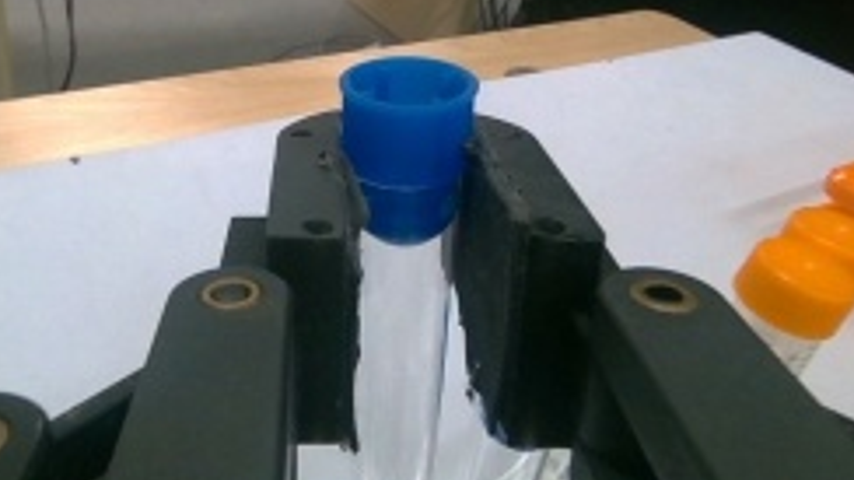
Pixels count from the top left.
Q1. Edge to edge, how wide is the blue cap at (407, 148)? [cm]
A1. About 1.6 cm, judging by the image.

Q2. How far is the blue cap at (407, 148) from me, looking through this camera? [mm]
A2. Depth: 95 mm.

